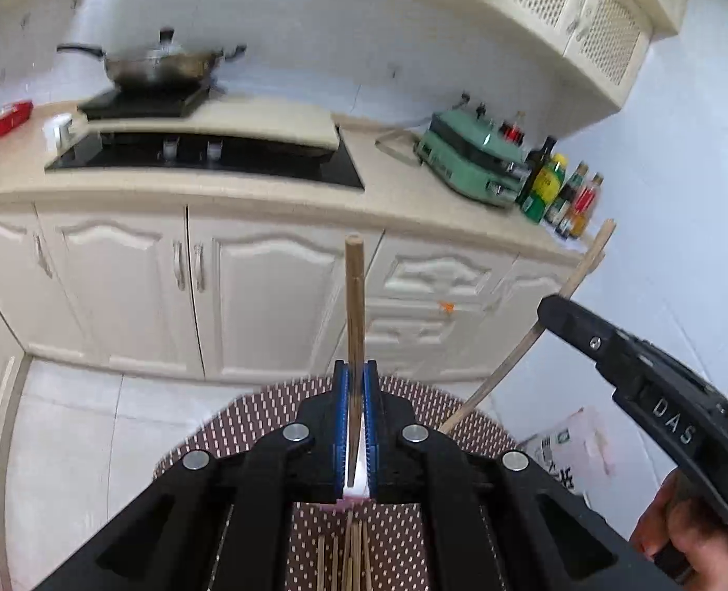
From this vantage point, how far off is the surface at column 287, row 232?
614 mm, roughly.
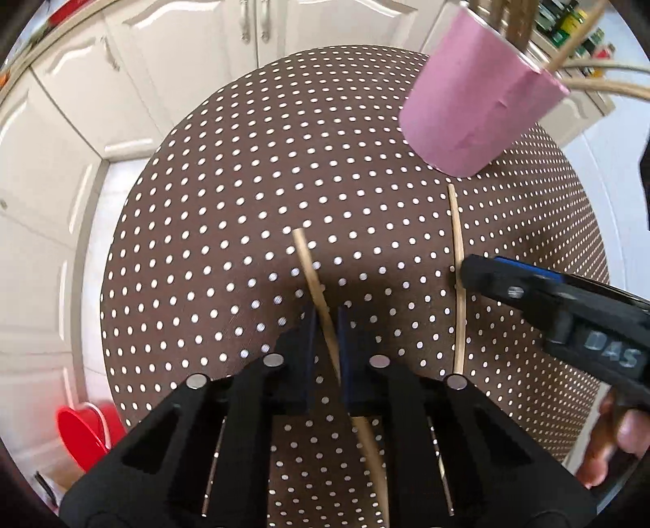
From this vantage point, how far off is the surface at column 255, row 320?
127 mm, roughly.
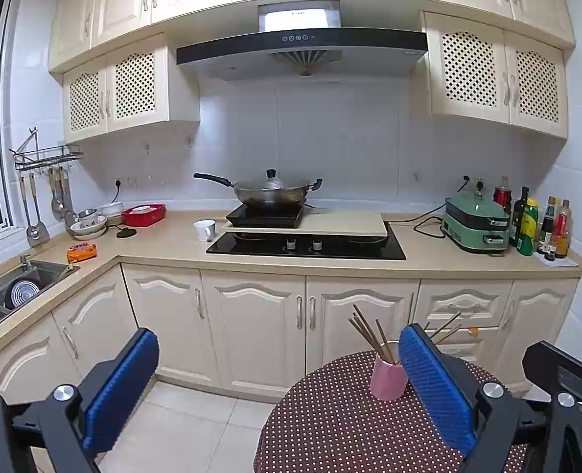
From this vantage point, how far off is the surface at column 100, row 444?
59 mm, roughly.
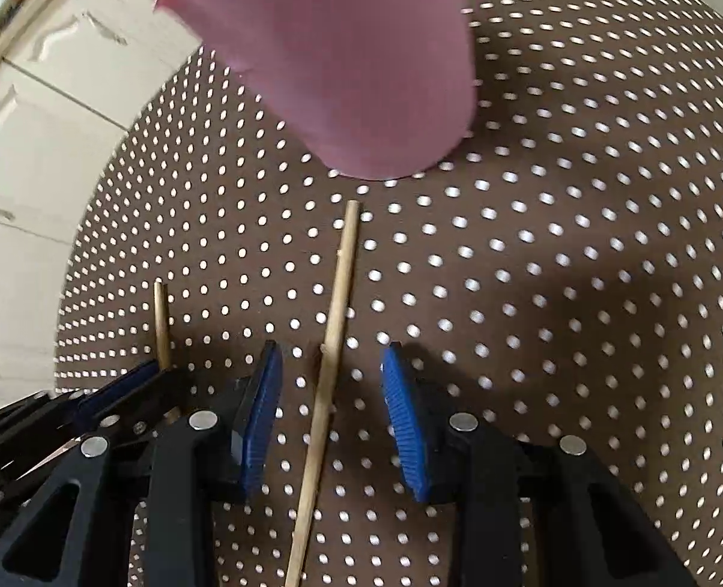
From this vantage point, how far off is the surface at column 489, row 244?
125 mm, roughly.
